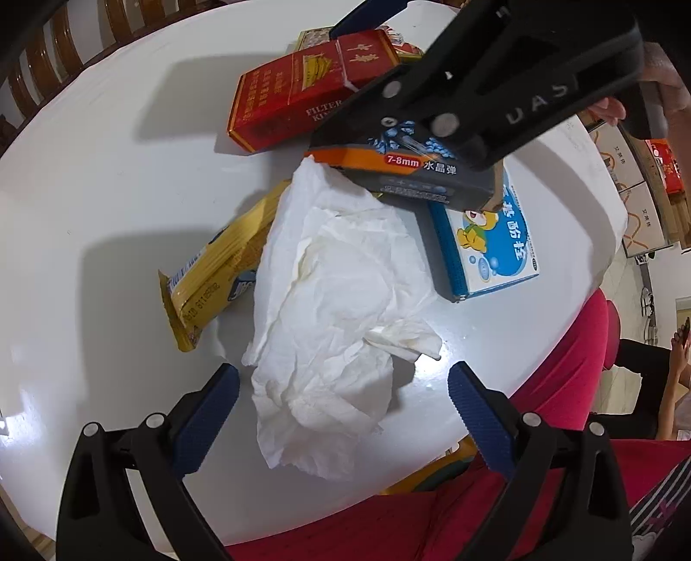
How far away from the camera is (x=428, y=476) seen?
39.6cm

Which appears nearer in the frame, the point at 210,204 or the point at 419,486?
the point at 210,204

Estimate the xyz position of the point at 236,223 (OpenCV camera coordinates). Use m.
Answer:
(-0.041, -0.026, 0.094)

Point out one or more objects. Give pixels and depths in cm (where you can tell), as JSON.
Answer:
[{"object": "round white table", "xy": [108, 172]}, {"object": "gold wrapper", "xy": [215, 271], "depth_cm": 9.3}, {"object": "crumpled white tissue", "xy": [340, 311], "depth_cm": 9.1}]

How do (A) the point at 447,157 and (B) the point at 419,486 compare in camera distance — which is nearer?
(A) the point at 447,157

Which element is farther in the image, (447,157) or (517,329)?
(517,329)

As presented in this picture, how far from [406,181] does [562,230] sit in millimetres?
178

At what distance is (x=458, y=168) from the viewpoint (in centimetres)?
10.2

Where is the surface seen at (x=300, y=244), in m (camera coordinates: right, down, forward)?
(-0.014, -0.015, 0.088)

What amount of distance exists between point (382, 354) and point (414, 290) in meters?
0.033

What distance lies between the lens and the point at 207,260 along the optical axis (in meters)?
0.092

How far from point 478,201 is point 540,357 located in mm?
132

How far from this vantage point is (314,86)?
94 mm

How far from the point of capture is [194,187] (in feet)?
0.399

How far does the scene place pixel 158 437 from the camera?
54mm

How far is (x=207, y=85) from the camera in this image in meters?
0.129

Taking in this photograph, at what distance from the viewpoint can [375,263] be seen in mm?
98

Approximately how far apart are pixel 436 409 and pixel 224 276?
0.422 ft
